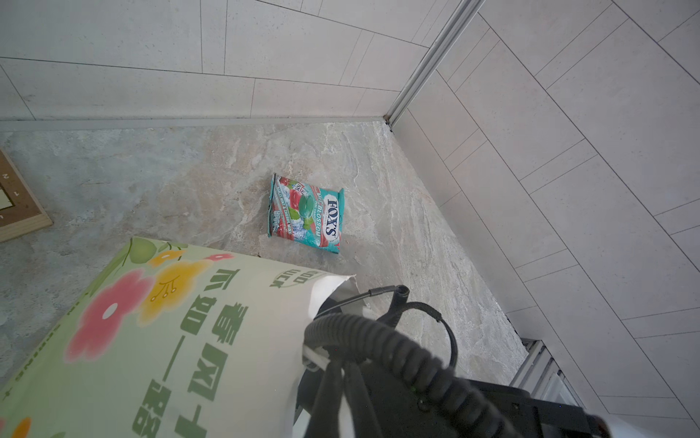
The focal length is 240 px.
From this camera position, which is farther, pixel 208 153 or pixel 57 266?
pixel 208 153

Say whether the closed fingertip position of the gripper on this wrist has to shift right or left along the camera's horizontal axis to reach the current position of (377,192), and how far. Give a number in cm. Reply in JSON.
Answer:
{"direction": "right", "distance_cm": 9.7}

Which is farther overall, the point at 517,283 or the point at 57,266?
the point at 517,283

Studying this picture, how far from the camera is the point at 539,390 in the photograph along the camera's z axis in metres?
0.572

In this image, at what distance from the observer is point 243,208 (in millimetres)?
433

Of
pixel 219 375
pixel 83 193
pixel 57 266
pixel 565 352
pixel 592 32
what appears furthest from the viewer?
pixel 565 352

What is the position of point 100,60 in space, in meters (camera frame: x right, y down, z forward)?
(-0.354, -0.240, 0.362)

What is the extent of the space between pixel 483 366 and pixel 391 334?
58.9cm

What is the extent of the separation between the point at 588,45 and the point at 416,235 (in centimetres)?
47.8

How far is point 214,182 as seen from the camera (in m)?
0.430

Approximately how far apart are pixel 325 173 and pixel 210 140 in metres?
0.238

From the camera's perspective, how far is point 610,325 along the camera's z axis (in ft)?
1.760

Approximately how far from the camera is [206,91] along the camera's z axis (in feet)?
1.545

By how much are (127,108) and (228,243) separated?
289mm

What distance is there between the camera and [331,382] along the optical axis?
80 millimetres

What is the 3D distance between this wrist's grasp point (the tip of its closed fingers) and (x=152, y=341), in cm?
13.1

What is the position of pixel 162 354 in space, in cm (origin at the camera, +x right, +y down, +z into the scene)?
(-10.6, 6.8, 14.6)

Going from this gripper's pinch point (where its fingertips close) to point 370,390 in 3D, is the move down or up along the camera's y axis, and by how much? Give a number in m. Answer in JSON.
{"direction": "down", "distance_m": 0.023}

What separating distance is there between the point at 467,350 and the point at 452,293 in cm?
11.5

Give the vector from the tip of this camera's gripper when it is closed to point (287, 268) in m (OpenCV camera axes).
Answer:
(-0.035, -0.027, 0.073)

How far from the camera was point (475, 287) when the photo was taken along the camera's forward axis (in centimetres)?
62.5

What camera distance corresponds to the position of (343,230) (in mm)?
513

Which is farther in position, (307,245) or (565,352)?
(565,352)

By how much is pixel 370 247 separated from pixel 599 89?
533 mm

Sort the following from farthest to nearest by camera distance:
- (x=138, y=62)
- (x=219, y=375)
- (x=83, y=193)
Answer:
(x=138, y=62) → (x=83, y=193) → (x=219, y=375)

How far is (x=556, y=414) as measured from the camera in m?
0.154

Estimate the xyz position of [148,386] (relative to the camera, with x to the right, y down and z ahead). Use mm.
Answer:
(-108, 82, 138)
